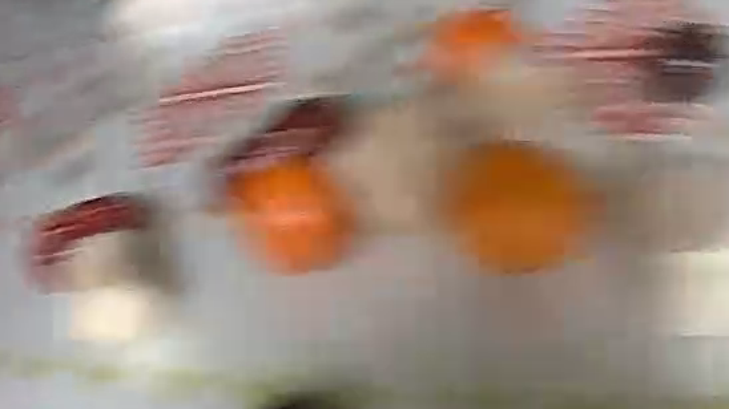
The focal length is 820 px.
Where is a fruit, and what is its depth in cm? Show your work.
Pixel: (519, 203)
Endpoints: (444, 207), (589, 207)
Size in pixels = 589 − 444 = 145 px
True size ≈ 3.7 cm
Distance = focal length × true size ÷ size in pixels = 820 × 3.7 ÷ 145 = 20.9 cm
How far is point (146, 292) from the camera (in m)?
0.23
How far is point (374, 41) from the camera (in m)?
0.33
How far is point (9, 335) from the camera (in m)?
0.26
